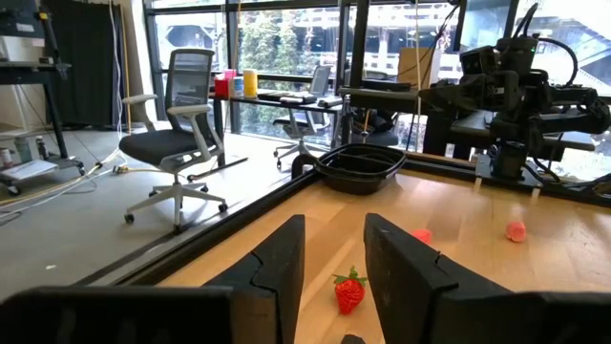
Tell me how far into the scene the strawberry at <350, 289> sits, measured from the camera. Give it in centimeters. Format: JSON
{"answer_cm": 30.8}
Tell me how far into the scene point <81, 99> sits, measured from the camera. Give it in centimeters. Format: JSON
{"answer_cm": 357.1}
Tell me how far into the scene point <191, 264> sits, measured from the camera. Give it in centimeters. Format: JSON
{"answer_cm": 37.0}
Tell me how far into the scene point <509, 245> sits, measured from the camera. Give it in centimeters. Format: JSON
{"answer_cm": 43.1}
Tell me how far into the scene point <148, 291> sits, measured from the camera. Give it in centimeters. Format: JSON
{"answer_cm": 3.5}
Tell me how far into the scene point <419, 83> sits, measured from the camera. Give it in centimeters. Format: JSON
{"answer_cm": 107.5}
